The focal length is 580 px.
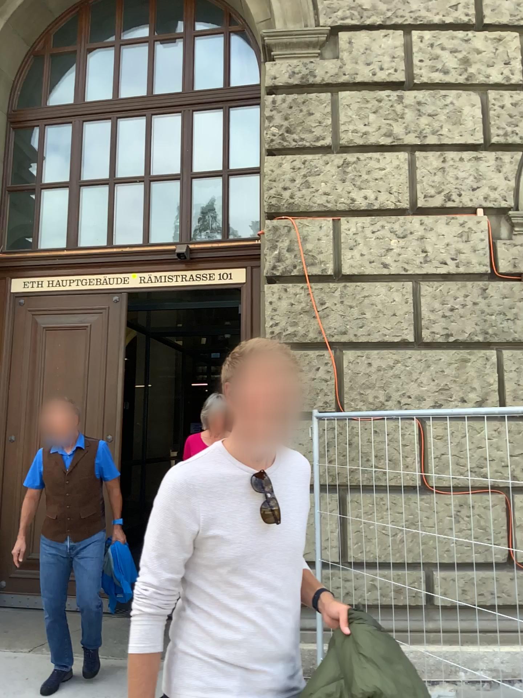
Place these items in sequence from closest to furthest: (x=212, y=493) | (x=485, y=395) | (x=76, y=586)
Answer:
(x=212, y=493) → (x=76, y=586) → (x=485, y=395)

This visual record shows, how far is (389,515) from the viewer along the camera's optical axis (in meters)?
3.99

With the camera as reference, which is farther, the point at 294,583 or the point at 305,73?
the point at 305,73

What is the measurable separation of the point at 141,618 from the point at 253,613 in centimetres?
28

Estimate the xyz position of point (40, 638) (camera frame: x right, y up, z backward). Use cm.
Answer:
(-177, -232, -464)

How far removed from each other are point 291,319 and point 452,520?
1.79 meters

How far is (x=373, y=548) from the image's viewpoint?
13.1 ft

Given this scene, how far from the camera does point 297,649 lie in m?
1.53

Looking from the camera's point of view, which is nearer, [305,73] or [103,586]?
[103,586]

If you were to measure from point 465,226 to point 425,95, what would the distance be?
3.55 ft

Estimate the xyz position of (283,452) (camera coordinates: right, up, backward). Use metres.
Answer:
(0.06, -0.31, -1.69)

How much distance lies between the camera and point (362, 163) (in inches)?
174

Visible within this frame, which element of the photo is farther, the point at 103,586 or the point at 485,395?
the point at 485,395

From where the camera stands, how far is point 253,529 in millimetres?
1535

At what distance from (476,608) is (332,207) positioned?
299 centimetres

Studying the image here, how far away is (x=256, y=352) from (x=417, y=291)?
2935 mm

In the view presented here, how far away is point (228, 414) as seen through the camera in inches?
63.0

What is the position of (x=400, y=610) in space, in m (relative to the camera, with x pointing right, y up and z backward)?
(0.93, -1.78, -3.92)

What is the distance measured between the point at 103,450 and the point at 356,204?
2542 mm

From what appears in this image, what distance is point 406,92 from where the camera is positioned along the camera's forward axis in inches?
177

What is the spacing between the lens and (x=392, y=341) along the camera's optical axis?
165 inches

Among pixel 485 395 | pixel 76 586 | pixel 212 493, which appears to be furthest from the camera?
pixel 485 395

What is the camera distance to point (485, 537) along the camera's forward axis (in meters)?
3.96
